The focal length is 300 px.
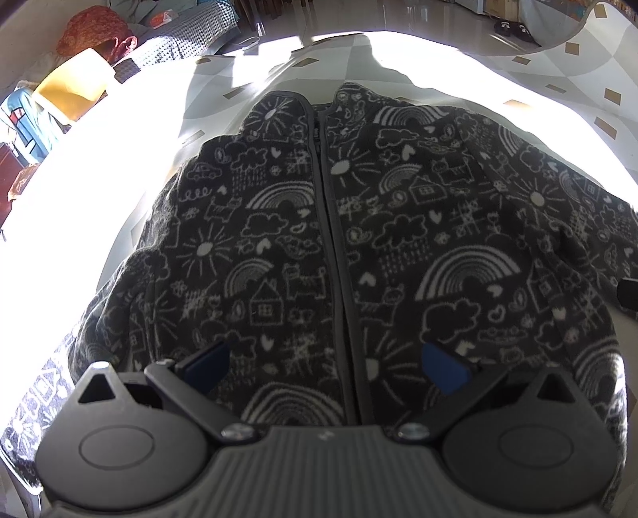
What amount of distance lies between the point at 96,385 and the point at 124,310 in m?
0.187

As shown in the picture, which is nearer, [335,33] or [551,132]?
[551,132]

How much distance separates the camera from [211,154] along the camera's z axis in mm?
254

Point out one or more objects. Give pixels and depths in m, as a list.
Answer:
- dark grey doodle-print fleece jacket (319, 247): 0.216 m

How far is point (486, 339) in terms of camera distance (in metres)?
0.166

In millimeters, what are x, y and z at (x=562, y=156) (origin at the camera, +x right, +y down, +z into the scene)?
(260, -131, 233)

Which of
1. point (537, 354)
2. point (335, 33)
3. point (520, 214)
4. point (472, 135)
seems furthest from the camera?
point (335, 33)

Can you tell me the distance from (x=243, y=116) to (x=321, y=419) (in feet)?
1.284

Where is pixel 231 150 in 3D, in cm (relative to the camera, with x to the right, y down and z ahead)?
(-9.3, -12.1, 25.9)

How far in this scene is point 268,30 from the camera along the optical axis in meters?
1.409

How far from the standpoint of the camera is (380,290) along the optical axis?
0.649ft

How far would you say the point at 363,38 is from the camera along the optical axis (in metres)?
0.494

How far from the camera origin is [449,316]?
181 mm

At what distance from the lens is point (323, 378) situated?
0.170 m

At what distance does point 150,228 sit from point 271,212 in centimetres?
14.4

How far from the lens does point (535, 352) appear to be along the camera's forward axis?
0.145m

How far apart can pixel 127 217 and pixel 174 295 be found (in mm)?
224

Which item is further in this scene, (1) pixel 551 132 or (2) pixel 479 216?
(1) pixel 551 132
